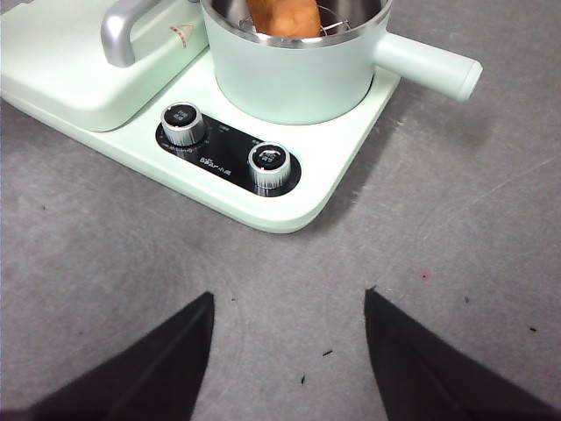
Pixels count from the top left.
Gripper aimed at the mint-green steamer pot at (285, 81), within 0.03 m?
no
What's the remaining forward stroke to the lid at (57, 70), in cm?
25.2 cm
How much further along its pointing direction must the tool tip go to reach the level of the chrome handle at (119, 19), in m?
0.249 m
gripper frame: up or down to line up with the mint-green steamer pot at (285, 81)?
up
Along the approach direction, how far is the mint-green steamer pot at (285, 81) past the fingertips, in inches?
8.7 in
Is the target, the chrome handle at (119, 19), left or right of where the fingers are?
left
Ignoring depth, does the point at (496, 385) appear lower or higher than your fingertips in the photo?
lower
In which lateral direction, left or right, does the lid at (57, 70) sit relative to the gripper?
left
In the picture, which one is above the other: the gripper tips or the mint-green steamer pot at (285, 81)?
the mint-green steamer pot at (285, 81)
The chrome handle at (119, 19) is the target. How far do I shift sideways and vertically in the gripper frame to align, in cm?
13.5 cm to the left, 9.9 cm up
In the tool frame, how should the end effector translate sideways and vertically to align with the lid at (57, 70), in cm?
19.5 cm to the left, 6.0 cm up
